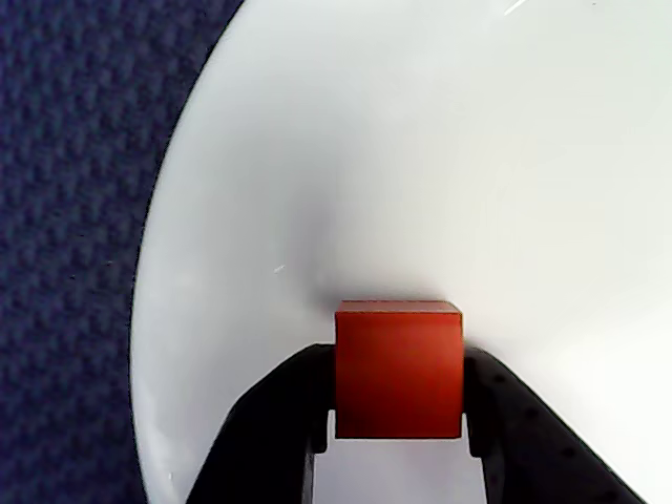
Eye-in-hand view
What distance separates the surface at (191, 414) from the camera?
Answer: 111 millimeters.
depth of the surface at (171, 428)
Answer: 112 millimeters.
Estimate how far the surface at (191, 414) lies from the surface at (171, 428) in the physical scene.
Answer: 7 millimeters.
